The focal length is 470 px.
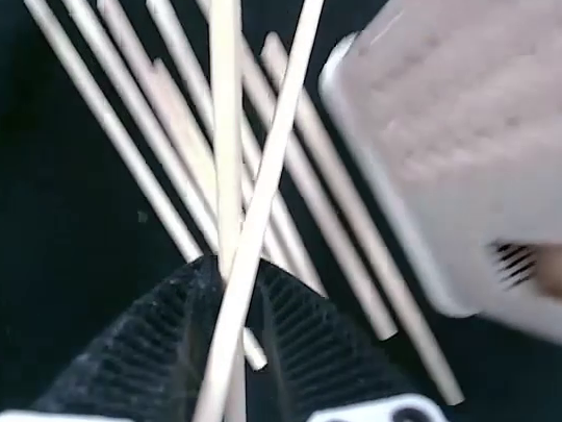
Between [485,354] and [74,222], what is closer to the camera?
[74,222]

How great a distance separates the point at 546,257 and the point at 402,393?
0.296 ft

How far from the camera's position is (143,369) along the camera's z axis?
0.296 feet

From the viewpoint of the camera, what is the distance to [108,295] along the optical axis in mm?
199

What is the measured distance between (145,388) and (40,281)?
0.431ft

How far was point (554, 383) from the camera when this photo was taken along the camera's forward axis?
0.24 metres

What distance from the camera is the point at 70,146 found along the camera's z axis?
7.79 inches

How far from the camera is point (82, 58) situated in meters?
0.20

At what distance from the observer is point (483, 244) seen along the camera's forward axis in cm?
17.3

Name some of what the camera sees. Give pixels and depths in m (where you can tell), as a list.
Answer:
- basket (480, 141): 0.148 m
- chopstick (270, 162)
- loose chopsticks (111, 120): 0.202 m

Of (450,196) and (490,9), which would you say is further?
(450,196)

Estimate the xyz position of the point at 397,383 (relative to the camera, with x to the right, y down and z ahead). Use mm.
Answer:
(21, 32, 88)

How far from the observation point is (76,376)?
0.285 feet

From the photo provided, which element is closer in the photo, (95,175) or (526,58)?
(526,58)

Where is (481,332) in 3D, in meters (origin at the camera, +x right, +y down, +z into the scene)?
(0.095, 0.058, 0.231)

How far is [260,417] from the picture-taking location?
0.21 metres

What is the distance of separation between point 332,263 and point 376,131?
0.06 metres

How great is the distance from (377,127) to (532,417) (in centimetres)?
16.1
